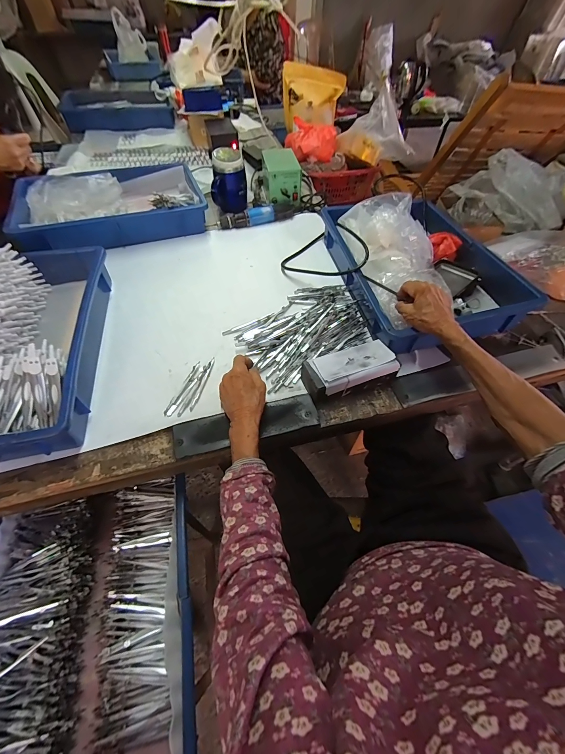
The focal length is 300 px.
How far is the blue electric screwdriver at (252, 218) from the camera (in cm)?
79.9
